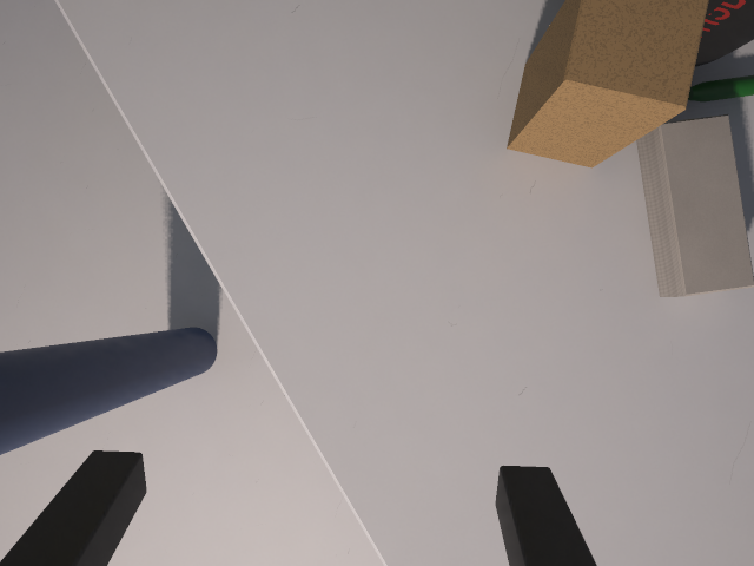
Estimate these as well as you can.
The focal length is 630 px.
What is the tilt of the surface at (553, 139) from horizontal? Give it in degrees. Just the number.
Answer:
90
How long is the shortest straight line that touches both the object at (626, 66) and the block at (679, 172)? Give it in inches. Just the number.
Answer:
0.8
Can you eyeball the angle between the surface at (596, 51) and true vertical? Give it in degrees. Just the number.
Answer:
90
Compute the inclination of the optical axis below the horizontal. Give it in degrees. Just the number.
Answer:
88
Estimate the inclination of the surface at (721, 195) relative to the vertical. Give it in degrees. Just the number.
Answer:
90
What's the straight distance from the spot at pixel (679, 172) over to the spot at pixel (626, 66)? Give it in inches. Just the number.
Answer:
3.8
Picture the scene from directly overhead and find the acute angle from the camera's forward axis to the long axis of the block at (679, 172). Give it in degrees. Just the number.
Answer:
12
